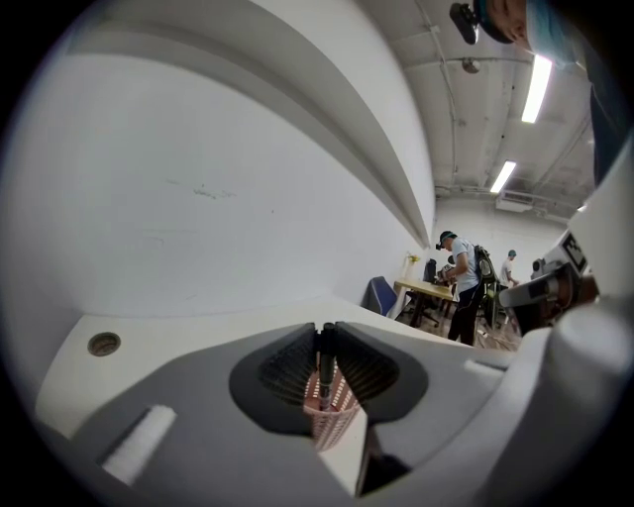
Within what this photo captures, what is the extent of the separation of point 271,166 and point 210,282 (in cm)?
33.8

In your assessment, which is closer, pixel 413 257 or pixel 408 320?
pixel 413 257

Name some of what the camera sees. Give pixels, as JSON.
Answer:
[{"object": "pink pen holder", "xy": [332, 415]}, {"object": "marker", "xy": [324, 368]}]

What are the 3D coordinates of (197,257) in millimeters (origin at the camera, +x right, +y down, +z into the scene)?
(-268, 13, 278)

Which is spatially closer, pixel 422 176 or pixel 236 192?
pixel 236 192

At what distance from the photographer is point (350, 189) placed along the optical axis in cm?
64.1

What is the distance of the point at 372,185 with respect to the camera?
2.605ft

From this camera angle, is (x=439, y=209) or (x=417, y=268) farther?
(x=439, y=209)

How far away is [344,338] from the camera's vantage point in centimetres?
9.4

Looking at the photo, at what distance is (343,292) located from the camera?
2.387 feet

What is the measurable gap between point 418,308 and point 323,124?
1.869 metres

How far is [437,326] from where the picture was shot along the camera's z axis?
191.6 centimetres

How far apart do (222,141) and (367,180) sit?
0.689 m

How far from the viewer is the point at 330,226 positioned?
0.580m

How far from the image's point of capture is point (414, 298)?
2.153 meters

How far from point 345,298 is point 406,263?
4.266 ft

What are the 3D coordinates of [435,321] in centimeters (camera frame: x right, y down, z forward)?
(189.2, 113.0, 193.7)

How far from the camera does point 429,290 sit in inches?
49.56
